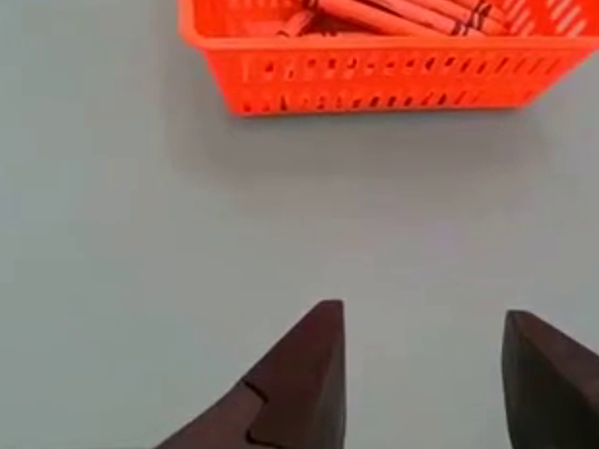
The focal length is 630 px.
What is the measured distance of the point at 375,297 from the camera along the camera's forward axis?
0.722 ft

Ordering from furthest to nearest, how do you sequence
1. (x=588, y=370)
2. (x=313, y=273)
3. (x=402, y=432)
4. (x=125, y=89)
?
(x=125, y=89) → (x=313, y=273) → (x=402, y=432) → (x=588, y=370)

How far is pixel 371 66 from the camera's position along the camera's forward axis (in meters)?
0.217

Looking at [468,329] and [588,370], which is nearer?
[588,370]

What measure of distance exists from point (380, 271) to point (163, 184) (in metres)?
0.084

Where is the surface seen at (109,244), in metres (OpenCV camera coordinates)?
(-0.063, 0.007, 0.222)

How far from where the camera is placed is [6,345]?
0.205m

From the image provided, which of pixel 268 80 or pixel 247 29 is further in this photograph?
pixel 247 29

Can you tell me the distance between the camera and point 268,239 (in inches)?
8.93

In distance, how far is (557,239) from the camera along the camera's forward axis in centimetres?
23.4

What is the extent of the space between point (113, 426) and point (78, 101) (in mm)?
120

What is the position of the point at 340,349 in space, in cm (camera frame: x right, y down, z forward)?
(0.6, 1.8, 9.0)

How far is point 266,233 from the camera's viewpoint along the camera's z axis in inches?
8.96

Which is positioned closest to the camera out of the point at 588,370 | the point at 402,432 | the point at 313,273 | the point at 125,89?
the point at 588,370

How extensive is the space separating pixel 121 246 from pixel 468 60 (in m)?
0.136

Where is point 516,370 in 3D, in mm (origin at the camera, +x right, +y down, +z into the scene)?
(32, 22, 90)

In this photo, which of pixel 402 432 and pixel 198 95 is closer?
pixel 402 432

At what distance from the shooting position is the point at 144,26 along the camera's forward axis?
26.2 cm

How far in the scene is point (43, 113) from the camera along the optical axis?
0.242 m

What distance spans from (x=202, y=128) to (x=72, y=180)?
0.049m

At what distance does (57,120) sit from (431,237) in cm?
14.3

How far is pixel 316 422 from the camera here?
0.075 meters

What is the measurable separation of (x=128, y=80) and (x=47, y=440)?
0.132m
